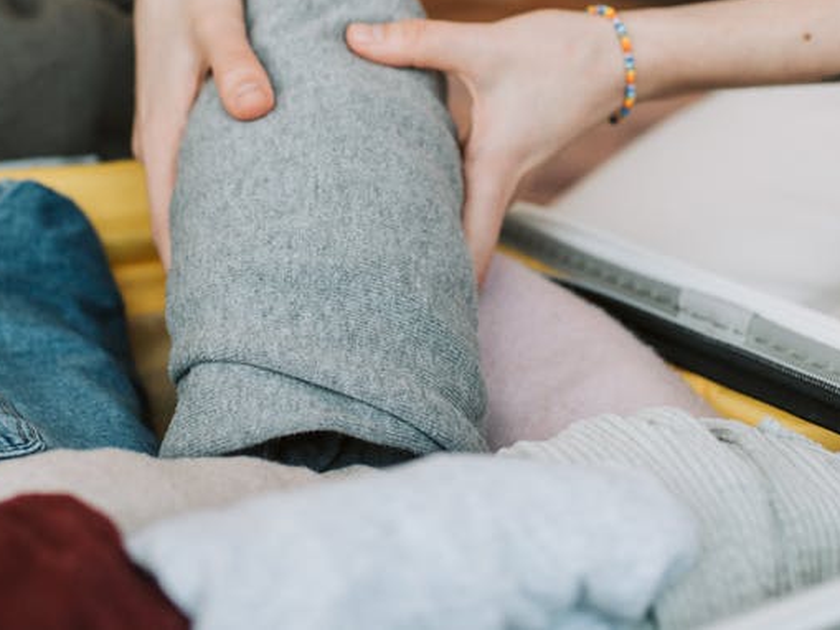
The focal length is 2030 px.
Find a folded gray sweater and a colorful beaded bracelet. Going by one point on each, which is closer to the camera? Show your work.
Folded gray sweater: at (324, 246), depth: about 87.1 cm
Colorful beaded bracelet: at (624, 60), depth: about 101.5 cm
Compare the depths: 87.1 < 101.5
Closer: folded gray sweater
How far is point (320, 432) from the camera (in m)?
0.847
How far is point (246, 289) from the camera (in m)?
0.865
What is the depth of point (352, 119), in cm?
92.4
